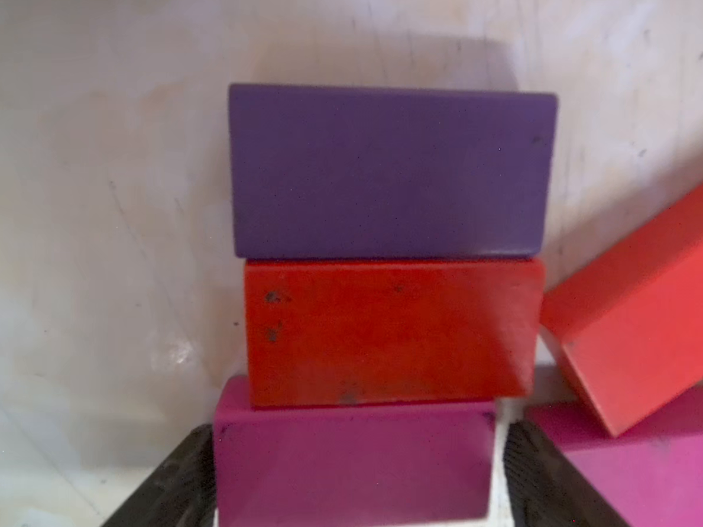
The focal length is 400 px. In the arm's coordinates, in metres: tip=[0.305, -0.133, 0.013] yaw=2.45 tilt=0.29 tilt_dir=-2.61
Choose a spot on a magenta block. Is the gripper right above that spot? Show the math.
Magenta block: at (352, 467)
Spot straight below the gripper: (357, 447)
Gap right in the picture ≈ -0.003 m
Gap up in the picture ≈ 0.003 m
Picture right, in the arm's axes = (cos(yaw), sin(yaw)) = (cos(2.45), sin(2.45)) = (-0.770, 0.638)
Picture up, in the arm's axes = (-sin(yaw), cos(yaw)) = (-0.638, -0.770)
Move = gap right · picture right + gap up · picture up = -0.003 · (-0.770, 0.638) + 0.003 · (-0.638, -0.770) = (0.000, -0.004) m
New position = tip + move = (0.305, -0.133) + (0.000, -0.004) = (0.305, -0.137) m
Length of the move = √(0.000² + (-0.004)²) = 0.004 m
Lined up (within 0.02 m)? 0.004 < 0.02, so yes
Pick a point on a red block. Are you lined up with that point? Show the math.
Red block: at (391, 331)
Spot straight below the gripper: (357, 447)
Gap right in the picture ≈ 0.005 m
Gap up in the picture ≈ 0.033 m
Picture right, in the arm's axes = (cos(yaw), sin(yaw)) = (cos(2.45), sin(2.45)) = (-0.770, 0.638)
Picture up, in the arm's axes = (-sin(yaw), cos(yaw)) = (-0.638, -0.770)
Move = gap right · picture right + gap up · picture up = 0.005 · (-0.770, 0.638) + 0.033 · (-0.638, -0.770) = (-0.025, -0.022) m
New position = tip + move = (0.305, -0.133) + (-0.025, -0.022) = (0.280, -0.155) m
Length of the move = √((-0.025)² + (-0.022)²) = 0.033 m
Lined up (within 0.02 m)? 0.033 ≥ 0.02, so no
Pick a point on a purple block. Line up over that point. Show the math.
Purple block: at (391, 171)
Spot straight below the gripper: (357, 447)
Gap right in the picture ≈ 0.005 m
Gap up in the picture ≈ 0.063 m
Picture right, in the arm's axes = (cos(yaw), sin(yaw)) = (cos(2.45), sin(2.45)) = (-0.770, 0.638)
Picture up, in the arm's axes = (-sin(yaw), cos(yaw)) = (-0.638, -0.770)
Move = gap right · picture right + gap up · picture up = 0.005 · (-0.770, 0.638) + 0.063 · (-0.638, -0.770) = (-0.044, -0.045) m
New position = tip + move = (0.305, -0.133) + (-0.044, -0.045) = (0.261, -0.178) m
Length of the move = √((-0.044)² + (-0.045)²) = 0.063 m
Already lined up (within 0.02 m)? 0.063 ≥ 0.02, so no
